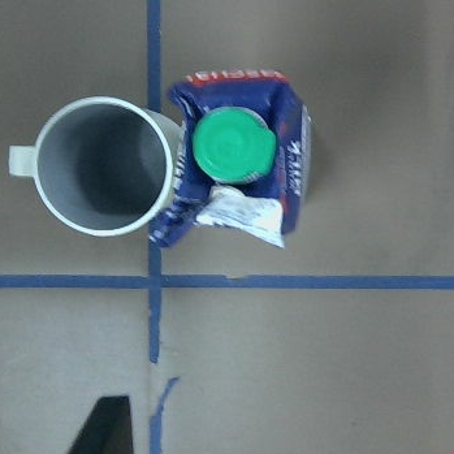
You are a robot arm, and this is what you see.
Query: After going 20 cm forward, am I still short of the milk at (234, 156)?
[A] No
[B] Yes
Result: A
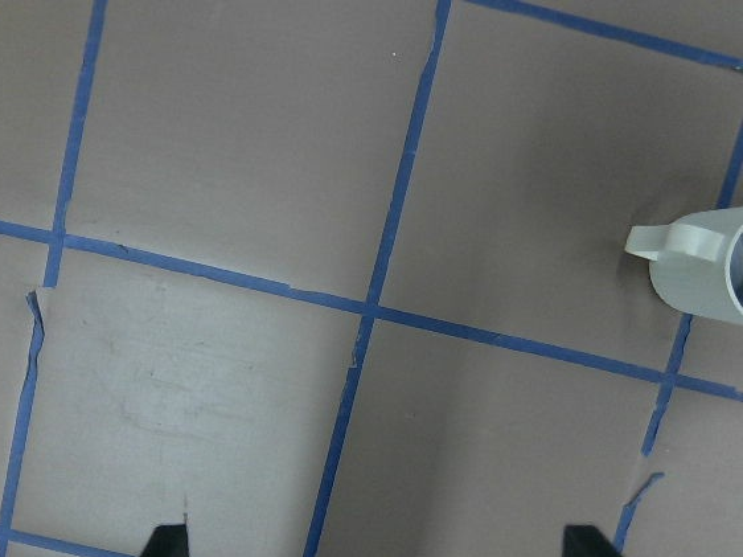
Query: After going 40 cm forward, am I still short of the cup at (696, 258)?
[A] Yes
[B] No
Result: B
